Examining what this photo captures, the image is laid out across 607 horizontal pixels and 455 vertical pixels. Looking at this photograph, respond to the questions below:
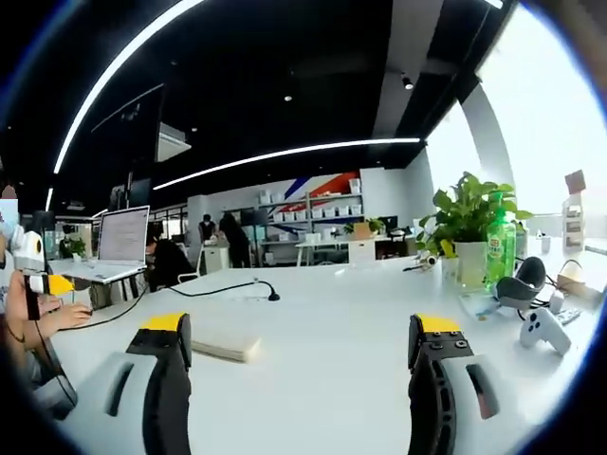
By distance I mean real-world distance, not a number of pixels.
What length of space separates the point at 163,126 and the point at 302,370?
3385 mm

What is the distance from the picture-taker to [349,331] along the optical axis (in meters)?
0.36

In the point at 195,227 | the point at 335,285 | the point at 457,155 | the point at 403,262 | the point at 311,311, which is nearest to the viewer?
the point at 311,311

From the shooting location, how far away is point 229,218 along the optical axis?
3800 mm

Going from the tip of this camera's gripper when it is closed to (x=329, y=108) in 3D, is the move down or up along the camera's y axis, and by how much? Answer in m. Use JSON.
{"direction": "up", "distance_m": 1.904}

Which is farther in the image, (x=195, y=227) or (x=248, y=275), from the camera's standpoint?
(x=195, y=227)

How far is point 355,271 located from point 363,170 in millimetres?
4497

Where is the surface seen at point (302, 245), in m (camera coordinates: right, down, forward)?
(0.011, 0.313, 3.150)

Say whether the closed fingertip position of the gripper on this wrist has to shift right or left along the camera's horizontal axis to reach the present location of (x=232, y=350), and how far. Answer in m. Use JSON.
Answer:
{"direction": "left", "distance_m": 0.122}

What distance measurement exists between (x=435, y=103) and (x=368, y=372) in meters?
3.55

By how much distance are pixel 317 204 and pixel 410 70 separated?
12.519 ft

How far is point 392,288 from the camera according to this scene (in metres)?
0.57

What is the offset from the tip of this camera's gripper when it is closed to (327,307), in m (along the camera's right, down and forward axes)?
(0.059, 0.162, 0.373)

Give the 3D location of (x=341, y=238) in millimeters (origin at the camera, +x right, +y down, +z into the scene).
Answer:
(635, 192, 3091)

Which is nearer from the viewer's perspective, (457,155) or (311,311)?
(311,311)

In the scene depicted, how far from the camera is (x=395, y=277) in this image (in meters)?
0.70

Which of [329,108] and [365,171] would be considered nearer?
[329,108]

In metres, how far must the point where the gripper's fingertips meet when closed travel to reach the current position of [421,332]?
0.07

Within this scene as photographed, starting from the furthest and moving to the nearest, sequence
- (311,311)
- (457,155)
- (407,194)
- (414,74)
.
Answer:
(407,194)
(457,155)
(414,74)
(311,311)

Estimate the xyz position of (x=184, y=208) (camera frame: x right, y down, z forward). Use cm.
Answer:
(-355.6, -55.2, 533.6)

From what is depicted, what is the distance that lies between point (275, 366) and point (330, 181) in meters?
5.11

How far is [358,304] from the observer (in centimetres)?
49.4

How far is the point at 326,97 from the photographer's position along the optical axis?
2.43 m

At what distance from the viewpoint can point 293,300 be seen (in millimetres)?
578

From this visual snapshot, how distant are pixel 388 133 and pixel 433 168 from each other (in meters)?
1.12

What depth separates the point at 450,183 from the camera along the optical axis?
2614 mm

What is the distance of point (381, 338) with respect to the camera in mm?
304
